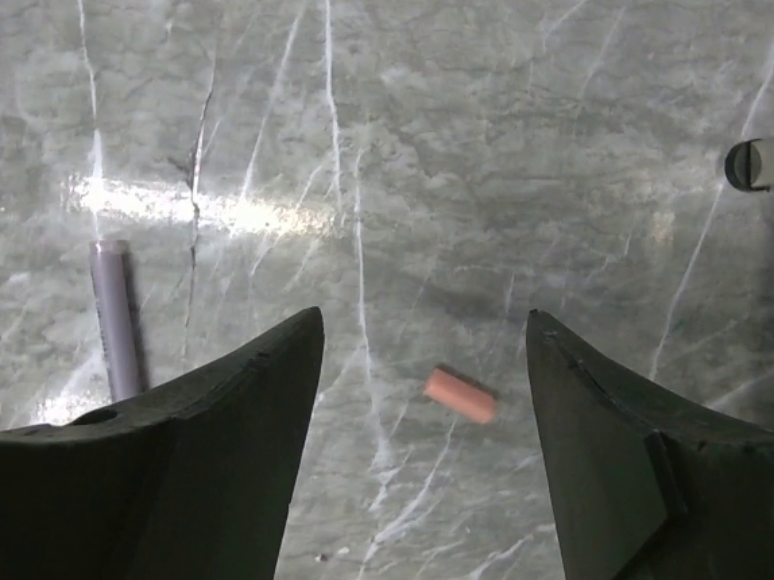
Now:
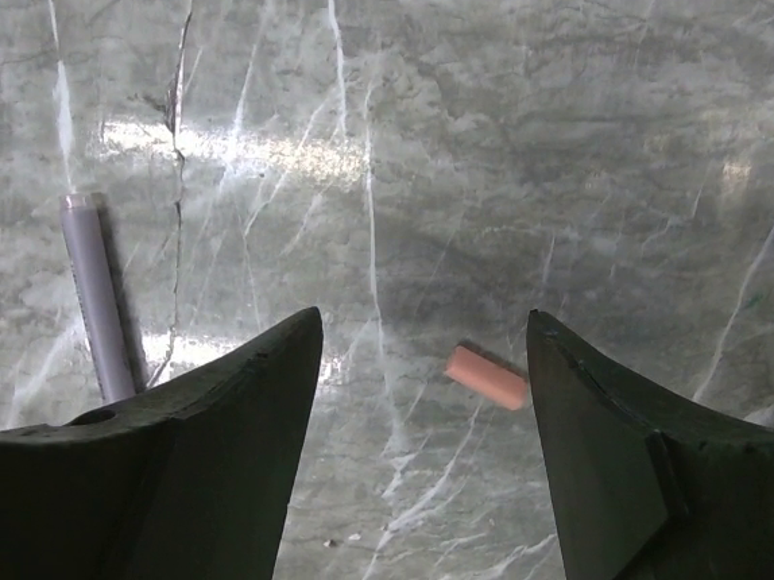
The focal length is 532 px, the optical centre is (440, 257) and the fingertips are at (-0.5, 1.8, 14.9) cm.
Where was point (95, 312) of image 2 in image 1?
[115, 344]
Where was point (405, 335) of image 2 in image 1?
[389, 360]
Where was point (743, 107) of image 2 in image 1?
[659, 167]
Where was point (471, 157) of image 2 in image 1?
[443, 208]
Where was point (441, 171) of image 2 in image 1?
[419, 220]
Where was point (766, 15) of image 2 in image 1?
[671, 98]
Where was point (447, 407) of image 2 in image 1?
[426, 425]
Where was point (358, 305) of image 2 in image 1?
[348, 335]
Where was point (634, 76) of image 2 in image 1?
[572, 143]
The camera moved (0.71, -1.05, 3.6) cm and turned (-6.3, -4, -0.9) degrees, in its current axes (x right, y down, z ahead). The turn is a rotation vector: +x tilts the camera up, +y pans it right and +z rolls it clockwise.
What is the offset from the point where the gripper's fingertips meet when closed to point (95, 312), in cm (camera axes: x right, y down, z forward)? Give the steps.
Same point in image 1: (115, 344)
Lens distortion: small
With the camera's turn undone = (115, 344) rotated by (6.3, 4, 0.9) degrees = (166, 278)
Disparity in x = 166 - 95 = 71 px
Pixels from centre = 166 - 440 = -274 px
Depth = (focal length * move right - pixels from centre * move ahead) / disparity = (532 * 0.71 - (-274) * 3.6) / 71 = (377.72 - (-986.4)) / 71 = 1364.12 / 71 = 19.2 cm
Right of the camera = (x - centre x) * depth / focal length = (95 - 440) * 19.2 / 532 = -12.5 cm
Down from the camera = (y - centre y) * depth / focal length = (312 - 257) * 19.2 / 532 = 2.0 cm
From the fingertips = (right, down, depth) - fingertips = (-12.5, 2.0, 19.2) - (-0.5, 1.8, 14.9) = (-12.0, 0.2, 4.3) cm
Would the fingertips close on that exact spot? no
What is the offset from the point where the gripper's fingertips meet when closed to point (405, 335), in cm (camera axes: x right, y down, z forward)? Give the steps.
Same point in image 1: (389, 360)
Lens distortion: small
With the camera's turn undone = (389, 360) rotated by (6.3, 4, 0.9) degrees = (426, 300)
Disparity in y = 300 - 335 = -35 px
Pixels from centre = 300 - 257 = 43 px
Depth = (focal length * move down - pixels from centre * move ahead) / disparity = (532 * (-1.05) - 43 * 3.6) / (-35) = (-558.6 - 154.8) / (-35) = -713.4 / (-35) = 20.4 cm
Right of the camera = (x - centre x) * depth / focal length = (405 - 440) * 20.4 / 532 = -1.3 cm
Down from the camera = (y - centre y) * depth / focal length = (335 - 257) * 20.4 / 532 = 3.0 cm
From the fingertips = (right, down, depth) - fingertips = (-1.3, 3.0, 20.4) - (-0.5, 1.8, 14.9) = (-0.8, 1.2, 5.5) cm
Would the fingertips close on that exact spot? no
